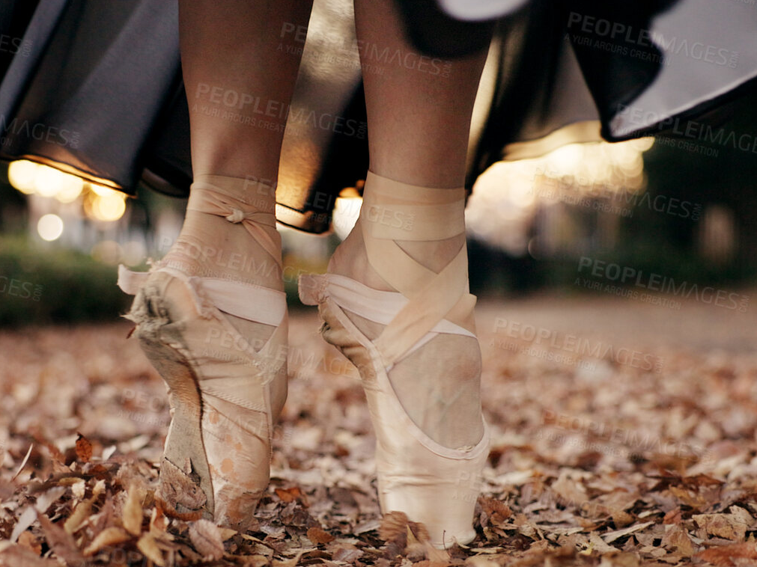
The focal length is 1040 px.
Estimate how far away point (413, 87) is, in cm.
66.4
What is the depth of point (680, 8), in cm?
84.7
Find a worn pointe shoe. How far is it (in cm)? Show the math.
Pixel: (401, 339)
Edges: (386, 179), (442, 547)
Span in the image = sqrt((442 - 386)^2 + (547 - 179)^2) = 372 px
True span: about 25.0 cm
Distance from the camera = focal length * true span / span in the image = 1040 * 25.0 / 372 = 69.9 cm
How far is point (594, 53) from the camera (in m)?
0.907
